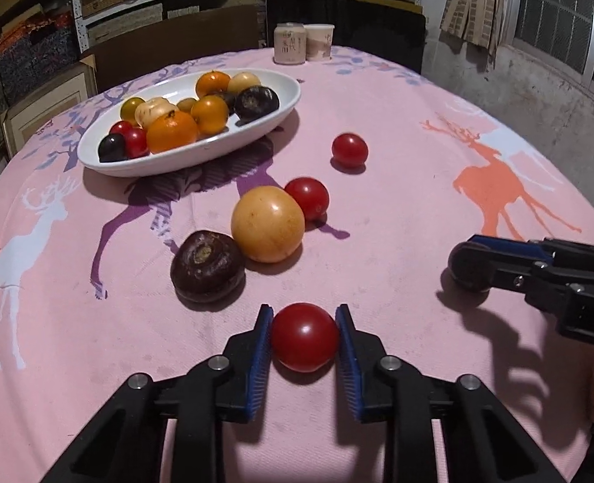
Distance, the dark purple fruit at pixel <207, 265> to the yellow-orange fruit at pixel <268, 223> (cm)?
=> ~3.8 centimetres
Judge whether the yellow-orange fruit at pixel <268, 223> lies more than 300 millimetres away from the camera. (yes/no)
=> no
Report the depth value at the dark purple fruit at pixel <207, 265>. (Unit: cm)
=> The dark purple fruit at pixel <207, 265> sits about 13.0 centimetres away.
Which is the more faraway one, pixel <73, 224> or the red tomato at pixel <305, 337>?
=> I'd go with pixel <73, 224>.
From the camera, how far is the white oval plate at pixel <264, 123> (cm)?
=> The depth is 19.6 centimetres.
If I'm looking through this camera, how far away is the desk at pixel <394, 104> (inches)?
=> 12.7 inches from the camera.
